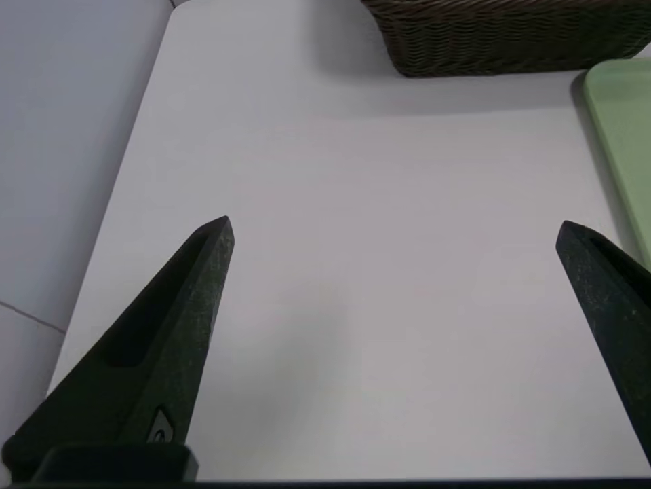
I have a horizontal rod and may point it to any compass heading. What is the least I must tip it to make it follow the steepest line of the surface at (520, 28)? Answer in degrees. 63
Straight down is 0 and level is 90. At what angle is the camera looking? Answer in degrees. 31
